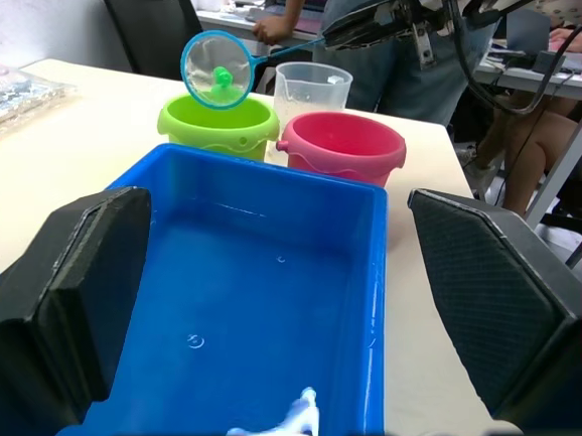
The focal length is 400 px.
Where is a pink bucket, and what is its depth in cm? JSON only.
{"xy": [350, 146], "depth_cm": 40.6}
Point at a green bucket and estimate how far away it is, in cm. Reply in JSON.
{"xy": [241, 130], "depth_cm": 34.5}
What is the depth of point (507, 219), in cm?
7.2
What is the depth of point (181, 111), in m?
0.394
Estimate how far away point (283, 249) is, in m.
0.343
